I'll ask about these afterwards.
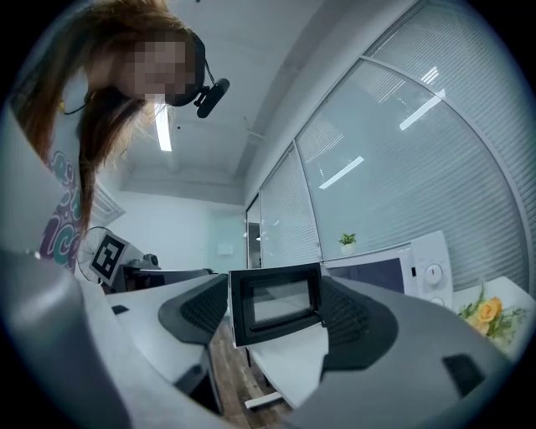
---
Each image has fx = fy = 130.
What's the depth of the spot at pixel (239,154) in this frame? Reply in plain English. The estimated depth of the spot at pixel (239,154) from the camera is 8.3 feet.
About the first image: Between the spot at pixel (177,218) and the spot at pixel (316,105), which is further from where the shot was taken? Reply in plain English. Measured from the camera, the farther of the spot at pixel (316,105) and the spot at pixel (177,218) is the spot at pixel (177,218).
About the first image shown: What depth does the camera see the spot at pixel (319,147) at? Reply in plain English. The camera is separated from the spot at pixel (319,147) by 3.1 feet.
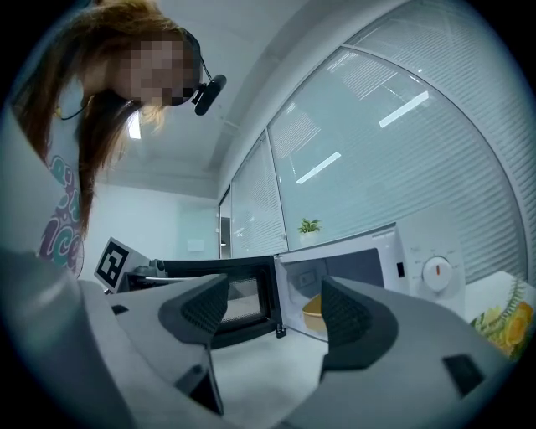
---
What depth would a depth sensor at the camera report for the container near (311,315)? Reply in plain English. The range from the camera to the container near (311,315) is 0.7 feet.
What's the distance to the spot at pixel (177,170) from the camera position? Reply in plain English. Along the camera's viewing axis, the spot at pixel (177,170) is 8.0 feet out.
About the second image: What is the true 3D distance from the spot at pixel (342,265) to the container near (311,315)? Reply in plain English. In the real scene, the spot at pixel (342,265) and the container near (311,315) are separated by 1.0 feet, point to point.
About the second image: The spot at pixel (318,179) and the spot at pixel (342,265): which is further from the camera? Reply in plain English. Of the spot at pixel (318,179) and the spot at pixel (342,265), the more distant from the viewpoint is the spot at pixel (318,179).
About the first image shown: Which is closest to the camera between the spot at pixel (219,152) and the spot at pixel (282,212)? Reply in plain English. Between the spot at pixel (219,152) and the spot at pixel (282,212), the one that comes first in depth is the spot at pixel (282,212).
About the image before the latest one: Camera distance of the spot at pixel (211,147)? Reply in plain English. The distance from the camera to the spot at pixel (211,147) is 7.7 feet.
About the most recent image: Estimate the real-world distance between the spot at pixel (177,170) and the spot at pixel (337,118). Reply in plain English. The vector from the spot at pixel (177,170) to the spot at pixel (337,118) has a length of 10.3 feet.
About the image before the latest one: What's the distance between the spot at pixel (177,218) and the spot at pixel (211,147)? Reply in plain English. In the real scene, the spot at pixel (177,218) and the spot at pixel (211,147) are separated by 5.4 feet, point to point.
